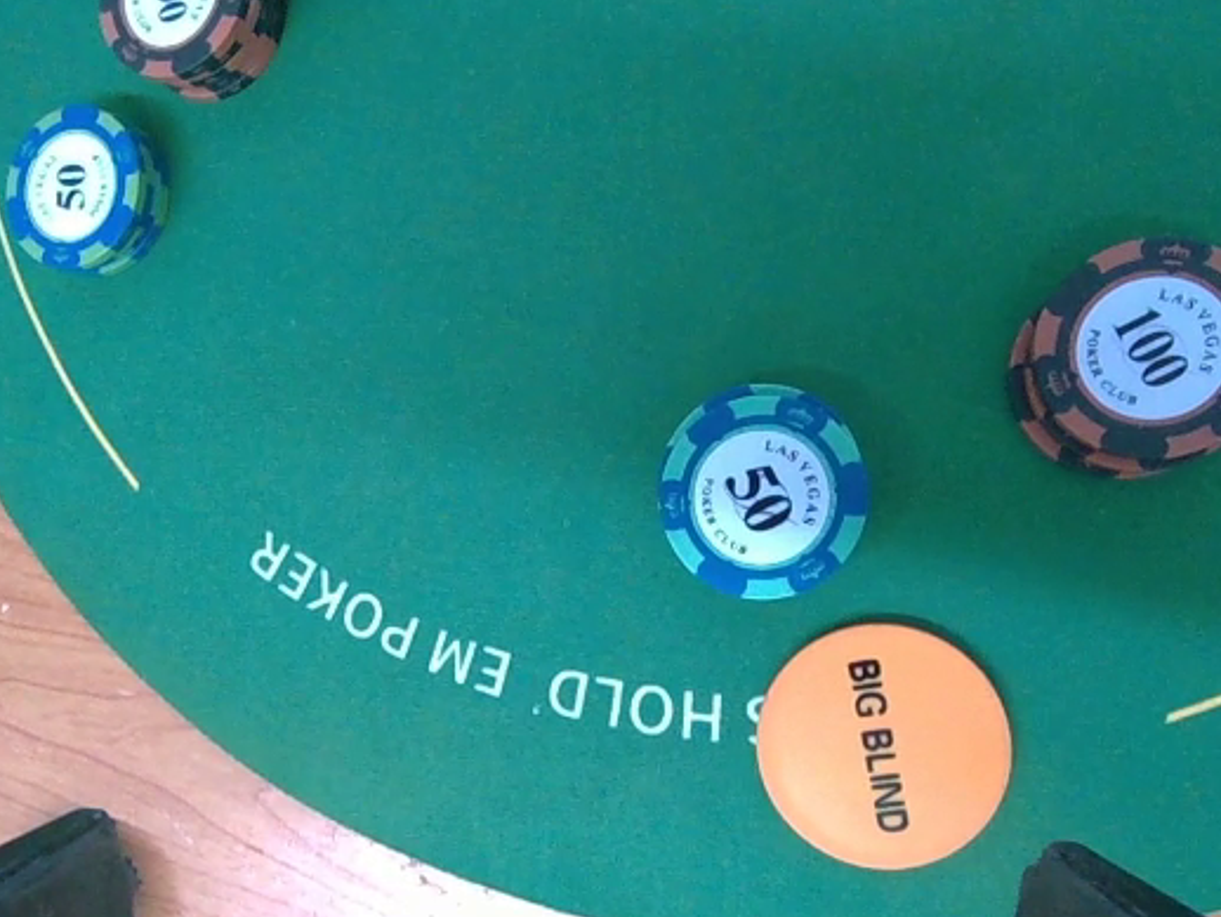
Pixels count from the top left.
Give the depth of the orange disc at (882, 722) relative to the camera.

18.3 cm

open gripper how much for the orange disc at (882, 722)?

4.8 cm

